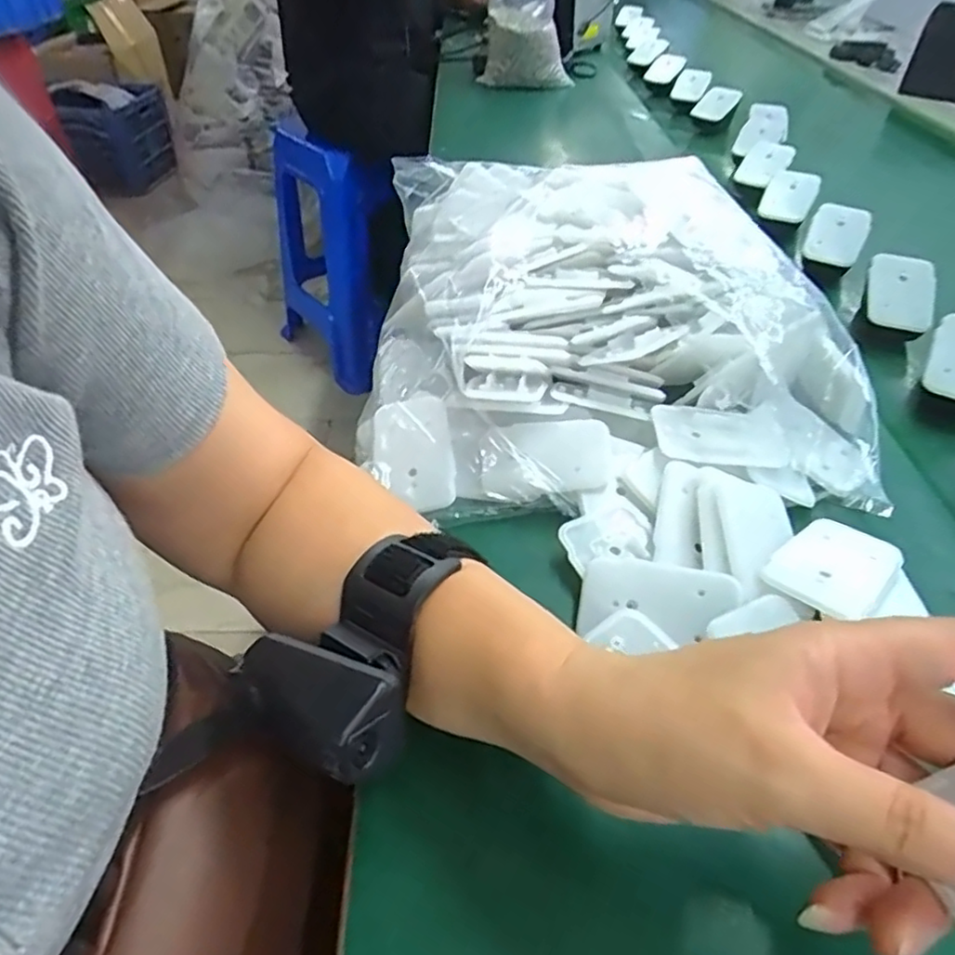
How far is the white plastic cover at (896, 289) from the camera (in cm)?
48.7
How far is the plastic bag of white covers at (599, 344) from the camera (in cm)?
43.2
